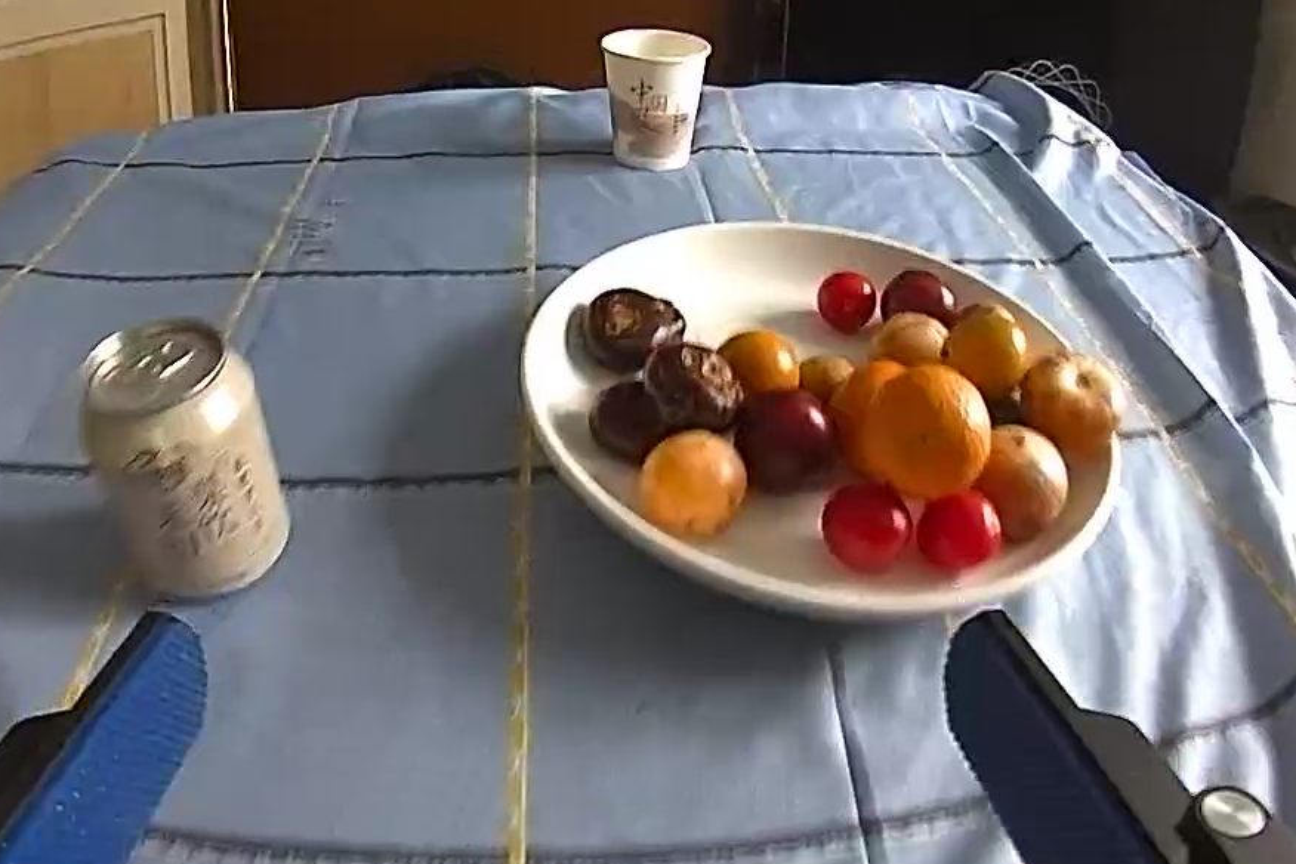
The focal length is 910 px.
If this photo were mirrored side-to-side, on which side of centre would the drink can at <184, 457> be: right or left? right
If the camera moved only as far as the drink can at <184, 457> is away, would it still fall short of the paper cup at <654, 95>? yes
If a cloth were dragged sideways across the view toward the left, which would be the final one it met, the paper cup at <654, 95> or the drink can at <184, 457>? the drink can
